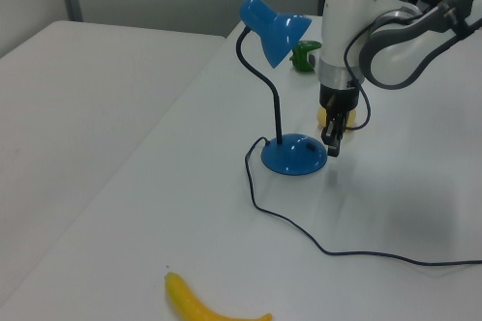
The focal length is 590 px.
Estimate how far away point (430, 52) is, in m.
0.906
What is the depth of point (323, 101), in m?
1.109
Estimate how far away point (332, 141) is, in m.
1.129
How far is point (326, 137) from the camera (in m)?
1.120
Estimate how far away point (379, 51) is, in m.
0.917
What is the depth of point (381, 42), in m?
0.916
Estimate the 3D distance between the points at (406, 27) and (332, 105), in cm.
23.0
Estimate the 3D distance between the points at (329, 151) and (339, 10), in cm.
31.5
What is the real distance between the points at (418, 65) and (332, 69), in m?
0.173
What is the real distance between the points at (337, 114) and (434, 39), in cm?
26.1
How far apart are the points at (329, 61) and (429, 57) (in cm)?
18.9
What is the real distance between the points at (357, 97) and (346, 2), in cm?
20.0
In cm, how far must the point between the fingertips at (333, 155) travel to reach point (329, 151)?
2.4
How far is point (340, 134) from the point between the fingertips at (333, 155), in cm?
6.9
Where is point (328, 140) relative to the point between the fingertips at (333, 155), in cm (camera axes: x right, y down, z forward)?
-2.1, -2.6, -7.8
